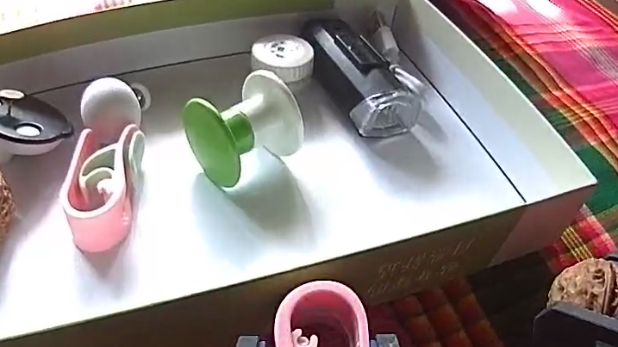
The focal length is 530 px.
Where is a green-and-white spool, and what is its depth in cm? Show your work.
Position in the image: (237, 131)
Edges: (193, 153), (294, 97)
Size in pixels = √((294 − 193)² + (153 − 97)²) = 115 px
Physical size ≈ 4.1 cm
Depth = focal length × physical size ÷ size in pixels = 530 × 4.1 ÷ 115 = 18.9 cm
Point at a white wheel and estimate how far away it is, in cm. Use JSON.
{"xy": [282, 54], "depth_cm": 21.6}
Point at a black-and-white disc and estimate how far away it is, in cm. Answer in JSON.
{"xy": [18, 122], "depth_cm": 17.6}
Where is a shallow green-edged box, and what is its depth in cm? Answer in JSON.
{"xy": [168, 326], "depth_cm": 12.8}
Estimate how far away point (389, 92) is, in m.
0.20
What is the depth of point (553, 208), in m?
0.16
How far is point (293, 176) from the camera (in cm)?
19.8
